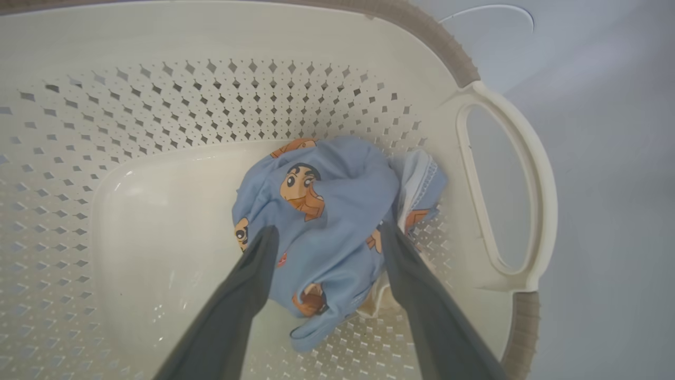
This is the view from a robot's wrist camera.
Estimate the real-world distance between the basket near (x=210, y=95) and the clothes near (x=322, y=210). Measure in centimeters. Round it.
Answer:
10cm
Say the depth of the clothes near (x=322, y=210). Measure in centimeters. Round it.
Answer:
I'd estimate 15cm.
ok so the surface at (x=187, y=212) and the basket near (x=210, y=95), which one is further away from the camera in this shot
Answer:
The surface at (x=187, y=212) is further away.
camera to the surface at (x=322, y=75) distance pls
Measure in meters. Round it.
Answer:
0.17m, roughly.
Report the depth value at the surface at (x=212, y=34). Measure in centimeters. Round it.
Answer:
Roughly 13cm from the viewpoint.
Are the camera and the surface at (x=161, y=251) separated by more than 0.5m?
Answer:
no
